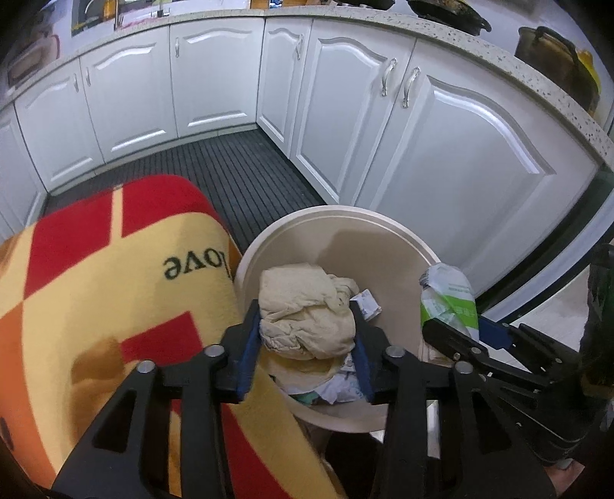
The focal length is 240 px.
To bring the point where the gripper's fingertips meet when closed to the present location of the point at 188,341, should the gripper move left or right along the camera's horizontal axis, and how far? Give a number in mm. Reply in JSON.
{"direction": "left", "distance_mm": 68}

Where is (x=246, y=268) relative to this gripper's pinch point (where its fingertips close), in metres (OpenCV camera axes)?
(-0.056, -0.018, 0.098)

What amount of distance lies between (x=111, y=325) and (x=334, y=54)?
31.44 inches

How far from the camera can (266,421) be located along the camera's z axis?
105 millimetres

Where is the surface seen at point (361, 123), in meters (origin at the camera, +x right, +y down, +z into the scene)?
(0.159, -0.352, 0.574)

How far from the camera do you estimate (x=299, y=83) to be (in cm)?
73.7

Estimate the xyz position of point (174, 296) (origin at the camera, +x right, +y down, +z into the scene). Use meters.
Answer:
(-0.084, 0.030, 0.135)

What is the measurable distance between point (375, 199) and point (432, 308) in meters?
0.541

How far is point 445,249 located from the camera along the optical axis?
48.4cm

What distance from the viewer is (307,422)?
0.155 metres

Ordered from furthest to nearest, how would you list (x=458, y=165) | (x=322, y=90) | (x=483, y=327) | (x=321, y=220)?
(x=322, y=90) → (x=458, y=165) → (x=321, y=220) → (x=483, y=327)

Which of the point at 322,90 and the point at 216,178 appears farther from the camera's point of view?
the point at 216,178

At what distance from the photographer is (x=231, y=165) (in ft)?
3.405

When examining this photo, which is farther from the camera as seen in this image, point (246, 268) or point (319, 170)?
point (319, 170)

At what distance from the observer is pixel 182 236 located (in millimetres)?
162

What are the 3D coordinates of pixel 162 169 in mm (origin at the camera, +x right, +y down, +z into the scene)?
(-700, -400, 966)

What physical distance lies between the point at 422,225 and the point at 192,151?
44.62 inches

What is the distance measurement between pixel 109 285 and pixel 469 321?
26.1 centimetres

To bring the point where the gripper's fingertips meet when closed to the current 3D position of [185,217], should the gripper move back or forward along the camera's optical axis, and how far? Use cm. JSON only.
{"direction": "forward", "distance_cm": 4.4}

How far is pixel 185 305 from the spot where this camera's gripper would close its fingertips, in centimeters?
7.5

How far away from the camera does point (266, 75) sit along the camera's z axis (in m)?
0.929

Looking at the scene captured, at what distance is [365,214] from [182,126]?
3.921 feet

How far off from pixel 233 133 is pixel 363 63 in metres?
0.965

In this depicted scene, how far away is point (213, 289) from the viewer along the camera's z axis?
5.73 inches

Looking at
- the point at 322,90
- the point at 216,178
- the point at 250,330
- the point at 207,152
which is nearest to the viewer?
the point at 250,330

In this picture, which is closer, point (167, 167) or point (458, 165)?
point (458, 165)

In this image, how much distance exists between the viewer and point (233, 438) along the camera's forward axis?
0.093 m
